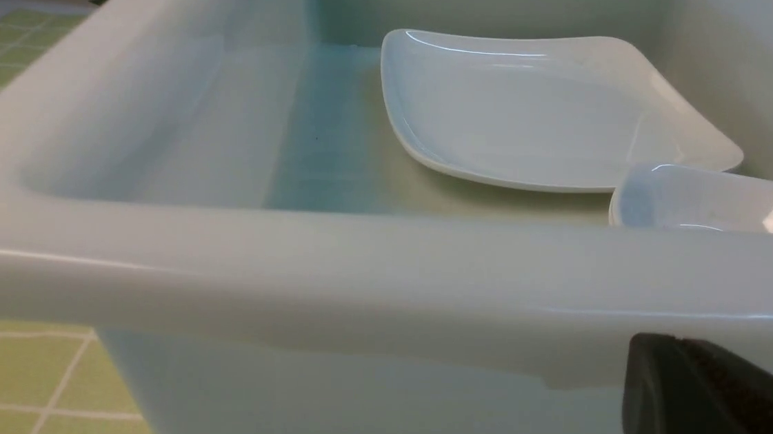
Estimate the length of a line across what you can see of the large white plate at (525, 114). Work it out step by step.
Physical span ≈ 24.9 cm
Opposite edges: (387, 107), (705, 119)
Apparent span = √((705 − 387)² + (119 − 107)²) = 318 px
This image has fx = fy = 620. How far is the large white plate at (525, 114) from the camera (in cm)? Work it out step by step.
Distance = focal length × physical span / apparent span = 620 × 24.9 / 318 = 48.5 cm
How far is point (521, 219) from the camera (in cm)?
37.8
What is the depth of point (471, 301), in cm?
12.4
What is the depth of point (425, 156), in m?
0.410
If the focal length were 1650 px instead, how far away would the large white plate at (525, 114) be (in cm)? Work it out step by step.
Distance = focal length × physical span / apparent span = 1650 × 24.9 / 318 = 129.2 cm
